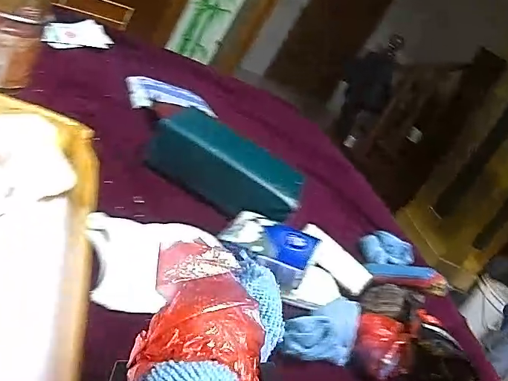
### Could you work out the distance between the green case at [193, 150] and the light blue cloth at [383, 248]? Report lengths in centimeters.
25.2 cm

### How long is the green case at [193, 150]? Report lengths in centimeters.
14.4 cm

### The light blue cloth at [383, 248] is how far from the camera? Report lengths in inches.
19.4 in

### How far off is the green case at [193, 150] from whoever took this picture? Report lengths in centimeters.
40.2 cm

